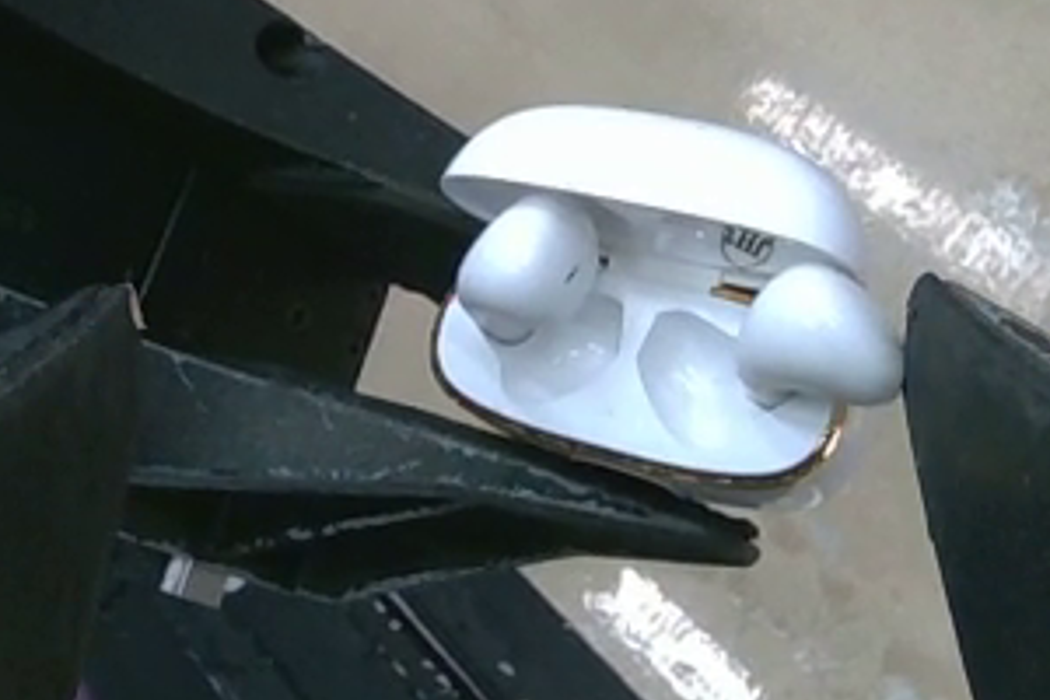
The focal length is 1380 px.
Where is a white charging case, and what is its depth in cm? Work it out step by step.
Pixel: (705, 211)
Edges: (620, 464), (670, 117)
Span in pixels = √((670 - 620)² + (464 - 117)²) = 351 px
Real span ≈ 4.1 cm
Distance = focal length · real span / span in pixels = 1380 · 4.1 / 351 = 16.1 cm
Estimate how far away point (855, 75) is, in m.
0.454
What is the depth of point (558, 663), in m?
0.427
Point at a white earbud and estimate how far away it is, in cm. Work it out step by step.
Pixel: (817, 334)
Edges: (740, 334), (890, 334)
Span in pixels = 890 - 740 = 150 px
Real span ≈ 1.6 cm
Distance = focal length · real span / span in pixels = 1380 · 1.6 / 150 = 14.7 cm
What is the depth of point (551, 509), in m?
0.172
